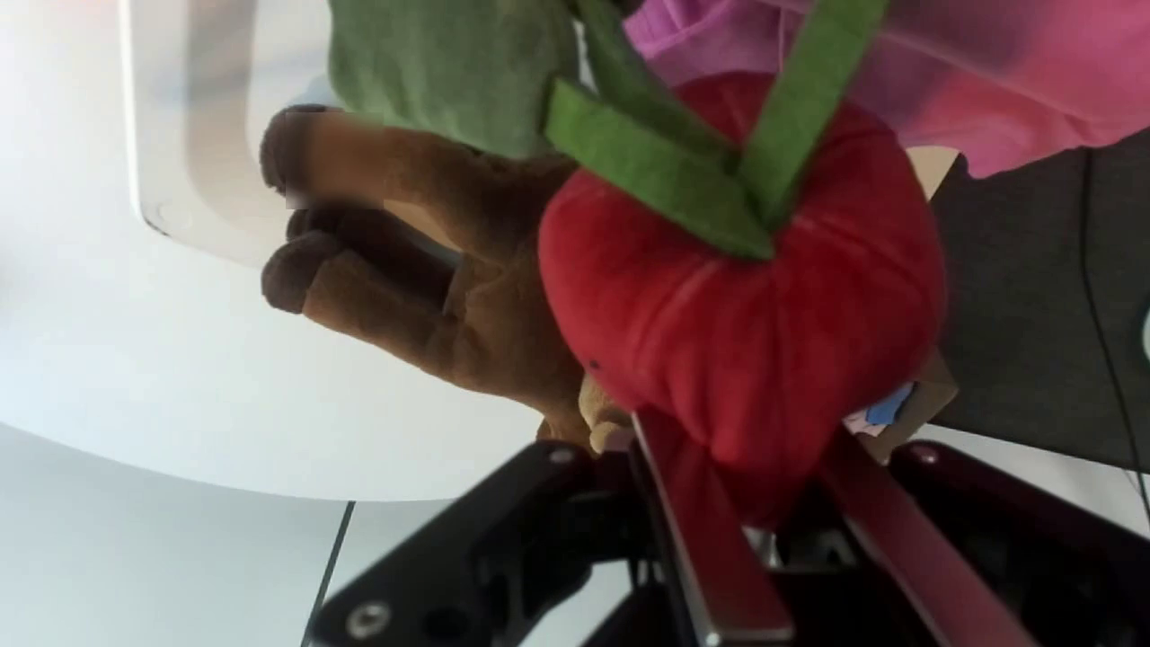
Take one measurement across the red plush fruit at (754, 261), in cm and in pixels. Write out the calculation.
True span ~ 6.9 cm
Edges: (622, 404), (883, 124)
Span in pixels = sqrt((883 - 622)**2 + (404 - 124)**2) = 383 px
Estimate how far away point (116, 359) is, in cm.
60.5
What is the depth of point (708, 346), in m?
0.11
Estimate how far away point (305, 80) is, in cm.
24.3
